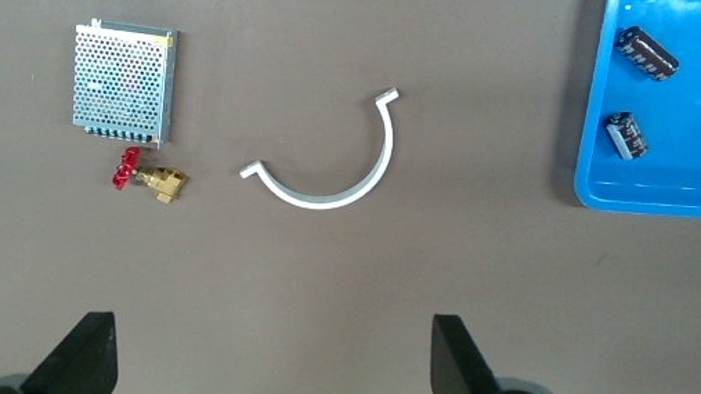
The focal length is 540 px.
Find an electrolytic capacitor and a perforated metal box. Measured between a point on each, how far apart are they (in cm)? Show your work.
Electrolytic capacitor: at (636, 44), depth ≈ 55.4 cm
Perforated metal box: at (123, 93), depth ≈ 58.0 cm
Offset across the image ≈ 54.5 cm
Depth offset = 58.0 - 55.4 = 2.6 cm
Straight-line distance = sqrt(offset across the image^2 + depth offset^2) = sqrt(54.5^2 + 2.6^2) = 54.6 cm
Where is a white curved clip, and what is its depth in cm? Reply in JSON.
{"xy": [353, 194], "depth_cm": 61.0}
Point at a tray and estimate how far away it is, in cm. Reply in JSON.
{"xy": [687, 7], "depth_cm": 56.9}
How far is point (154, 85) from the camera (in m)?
0.58
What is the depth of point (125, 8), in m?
0.59
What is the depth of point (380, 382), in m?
0.69
